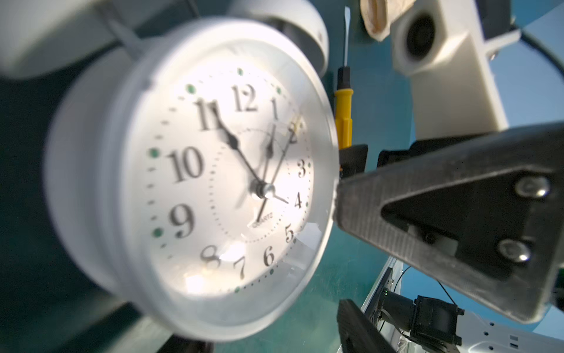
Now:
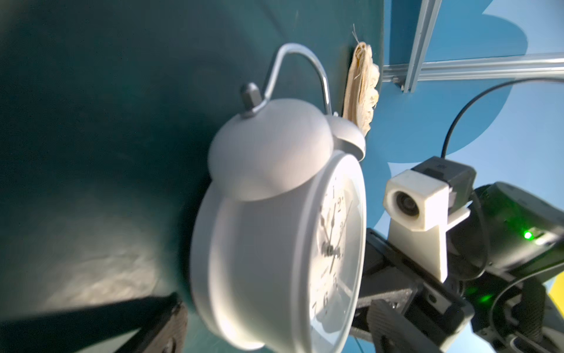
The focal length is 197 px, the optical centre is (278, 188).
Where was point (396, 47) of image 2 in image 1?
out of view
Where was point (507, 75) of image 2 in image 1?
out of view
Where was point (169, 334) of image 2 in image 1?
moved
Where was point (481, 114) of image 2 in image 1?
out of view
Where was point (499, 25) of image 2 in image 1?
out of view
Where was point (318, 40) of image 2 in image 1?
out of view
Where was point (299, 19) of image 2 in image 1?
out of view
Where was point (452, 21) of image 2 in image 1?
out of view
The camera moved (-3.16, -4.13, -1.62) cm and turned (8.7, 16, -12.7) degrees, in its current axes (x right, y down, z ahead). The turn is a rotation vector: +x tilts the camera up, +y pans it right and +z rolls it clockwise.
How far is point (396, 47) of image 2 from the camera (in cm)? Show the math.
Match in image 1: out of view, so can't triangulate
Estimated depth ≈ 48.3 cm
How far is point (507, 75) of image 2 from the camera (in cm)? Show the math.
Match in image 1: out of view, so can't triangulate
Estimated depth ≈ 47.5 cm
